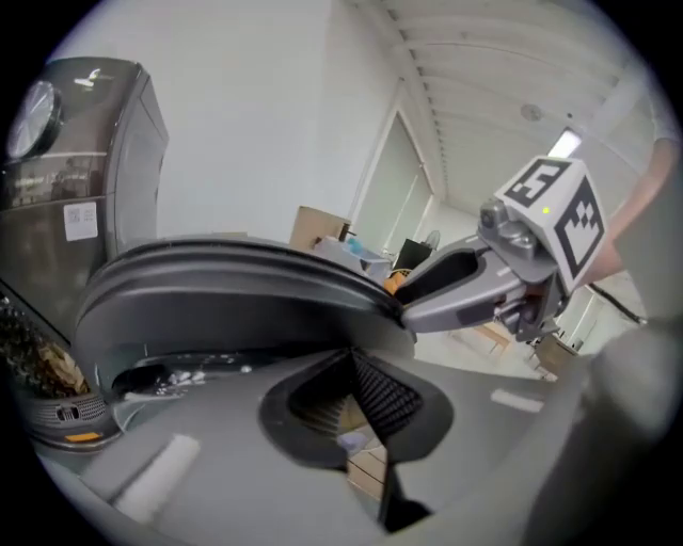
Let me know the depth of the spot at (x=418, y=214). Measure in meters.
approximately 3.889 m
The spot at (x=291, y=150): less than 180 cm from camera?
yes
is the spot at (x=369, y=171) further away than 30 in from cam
yes
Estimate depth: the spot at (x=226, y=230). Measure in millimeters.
approximately 742 mm
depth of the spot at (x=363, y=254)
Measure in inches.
approximately 59.9 in
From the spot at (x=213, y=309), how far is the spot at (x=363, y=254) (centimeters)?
approximately 148.4 cm
